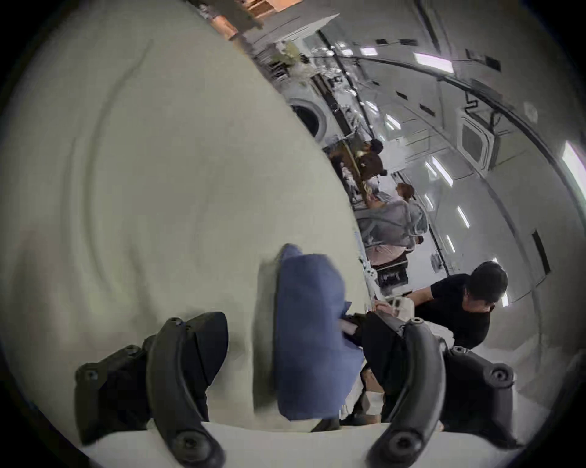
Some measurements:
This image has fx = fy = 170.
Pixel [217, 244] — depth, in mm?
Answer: 127 mm
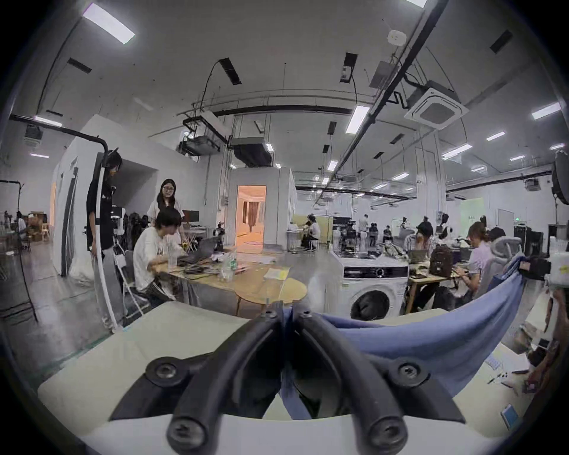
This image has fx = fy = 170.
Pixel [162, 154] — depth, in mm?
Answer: 3595 mm
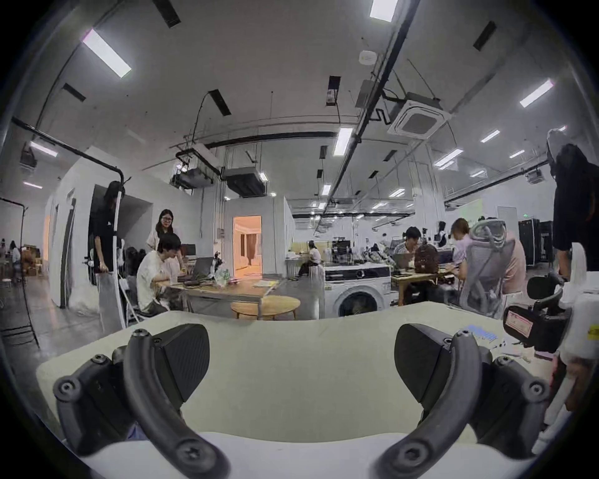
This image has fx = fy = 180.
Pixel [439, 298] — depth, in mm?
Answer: 1255 mm
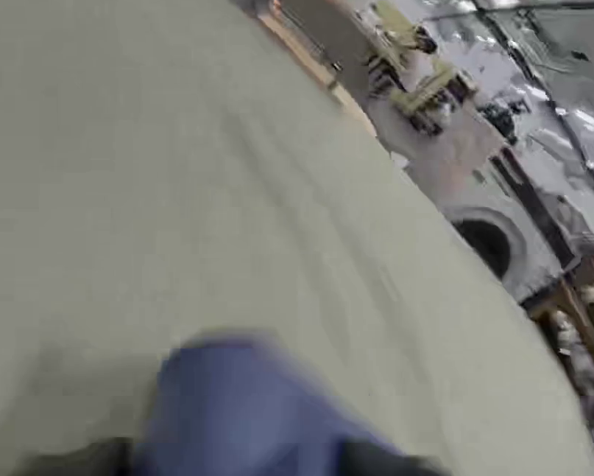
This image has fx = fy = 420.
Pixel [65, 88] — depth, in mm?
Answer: 229 mm
